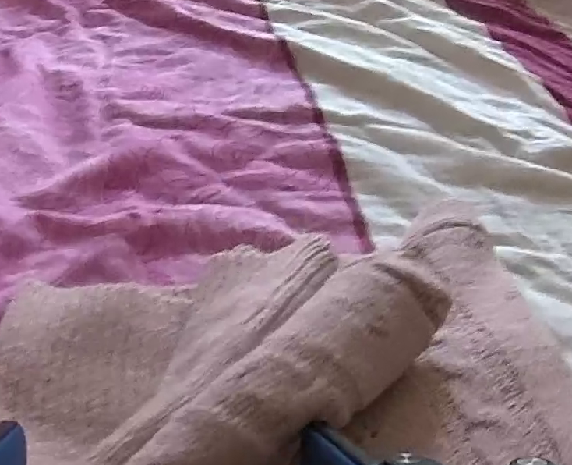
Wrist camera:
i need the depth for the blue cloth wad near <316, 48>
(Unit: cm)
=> Not in frame.
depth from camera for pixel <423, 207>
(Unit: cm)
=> Roughly 37.8 centimeters.
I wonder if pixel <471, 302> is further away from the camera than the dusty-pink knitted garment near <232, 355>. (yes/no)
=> Yes.
